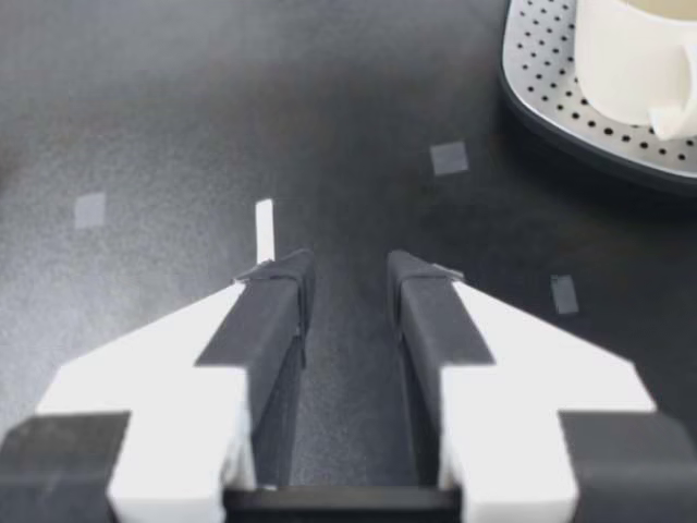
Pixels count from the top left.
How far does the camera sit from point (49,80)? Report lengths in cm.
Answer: Maybe 45.4 centimetres.
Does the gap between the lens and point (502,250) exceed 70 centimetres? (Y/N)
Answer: N.
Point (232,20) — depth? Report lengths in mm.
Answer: I'd estimate 449 millimetres.
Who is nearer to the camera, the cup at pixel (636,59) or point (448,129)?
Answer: The cup at pixel (636,59) sits closer.
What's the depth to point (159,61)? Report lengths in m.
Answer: 0.445 metres, roughly.
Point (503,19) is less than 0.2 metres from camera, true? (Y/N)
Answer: N.
